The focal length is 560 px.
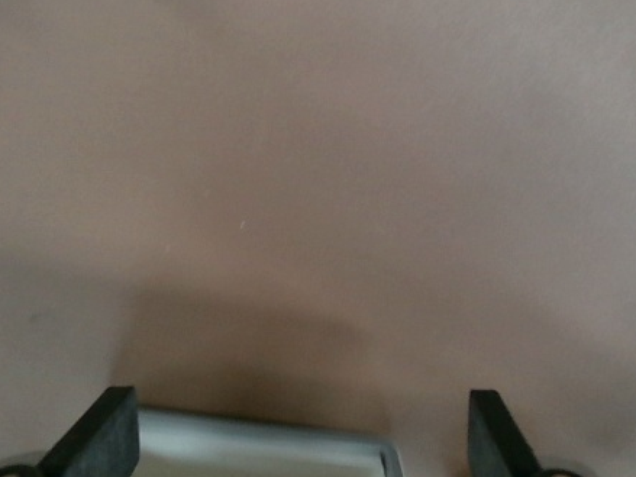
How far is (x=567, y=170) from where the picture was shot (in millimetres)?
398

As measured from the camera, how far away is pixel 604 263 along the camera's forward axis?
0.453 metres

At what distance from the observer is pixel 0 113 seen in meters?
0.354

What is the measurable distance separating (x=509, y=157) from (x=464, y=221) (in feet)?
0.193

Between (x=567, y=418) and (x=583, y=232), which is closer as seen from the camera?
(x=583, y=232)

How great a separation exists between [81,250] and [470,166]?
0.947ft

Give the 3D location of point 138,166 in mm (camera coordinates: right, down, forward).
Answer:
(-121, -49, 381)

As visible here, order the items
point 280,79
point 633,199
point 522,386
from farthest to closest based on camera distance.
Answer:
point 522,386 → point 633,199 → point 280,79

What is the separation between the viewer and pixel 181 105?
357mm

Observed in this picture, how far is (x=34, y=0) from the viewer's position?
12.44 inches

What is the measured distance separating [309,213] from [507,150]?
14.8 centimetres

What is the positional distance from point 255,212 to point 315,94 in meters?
0.098

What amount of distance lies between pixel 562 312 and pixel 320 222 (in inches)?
9.20

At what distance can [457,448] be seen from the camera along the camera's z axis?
58.9 cm

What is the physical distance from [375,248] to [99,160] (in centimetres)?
20.7

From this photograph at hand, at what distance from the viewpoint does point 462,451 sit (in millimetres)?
593

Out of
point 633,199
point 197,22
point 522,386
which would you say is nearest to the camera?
point 197,22

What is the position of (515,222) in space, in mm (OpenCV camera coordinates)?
(151, -12, 423)

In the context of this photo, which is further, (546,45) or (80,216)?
(80,216)

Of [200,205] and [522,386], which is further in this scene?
[522,386]

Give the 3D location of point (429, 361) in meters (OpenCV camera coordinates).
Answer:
(0.101, 0.110, 0.509)

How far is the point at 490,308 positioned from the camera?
0.474 metres

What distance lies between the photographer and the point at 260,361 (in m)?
0.497
